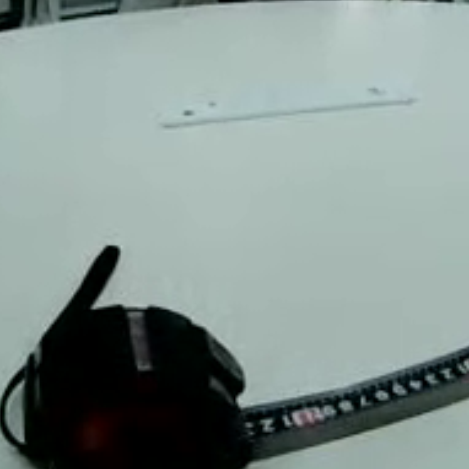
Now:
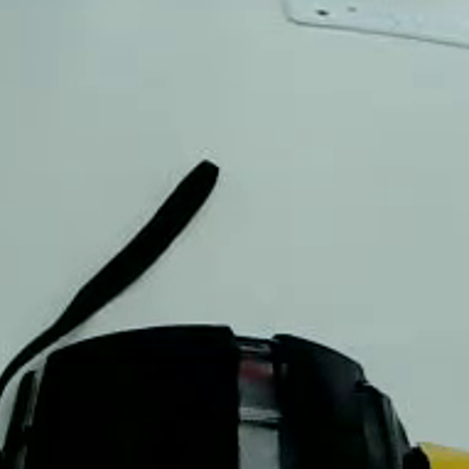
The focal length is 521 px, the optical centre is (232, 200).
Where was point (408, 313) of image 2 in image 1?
[269, 310]
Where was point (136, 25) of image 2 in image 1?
[51, 152]
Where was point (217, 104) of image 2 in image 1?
[121, 202]
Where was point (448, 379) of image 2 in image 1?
[301, 344]
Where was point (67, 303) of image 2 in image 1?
[45, 348]
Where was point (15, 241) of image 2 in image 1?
[2, 319]
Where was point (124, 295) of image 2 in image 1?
hidden
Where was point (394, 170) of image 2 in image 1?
[252, 221]
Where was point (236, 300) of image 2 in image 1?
hidden
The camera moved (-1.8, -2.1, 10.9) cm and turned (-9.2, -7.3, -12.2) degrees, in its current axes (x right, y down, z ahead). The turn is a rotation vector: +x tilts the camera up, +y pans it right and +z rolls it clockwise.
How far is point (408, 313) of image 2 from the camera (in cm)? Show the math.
Same point in image 1: (269, 310)
Lens distortion: too large to triangulate
Depth ≈ 19.2 cm
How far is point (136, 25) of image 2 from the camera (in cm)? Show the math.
Same point in image 1: (51, 152)
Lens distortion: too large to triangulate
Depth ≈ 36.4 cm
